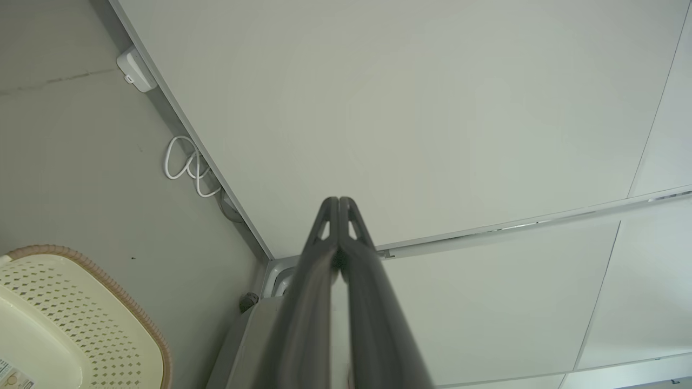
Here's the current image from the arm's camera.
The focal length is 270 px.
1. The spot at pixel (417, 64) vs the spot at pixel (512, 265): is the first one nearer the camera? Answer yes or no.
Yes
2. Is the spot at pixel (531, 78) or is the spot at pixel (639, 268) the farther one from the camera?
The spot at pixel (639, 268)
3. How far off is the spot at pixel (512, 265) from the spot at pixel (417, 64)? (Unit: meters)
0.782 metres
4. Which is closest to the camera between the spot at pixel (437, 94) and the spot at pixel (77, 360)?
The spot at pixel (77, 360)
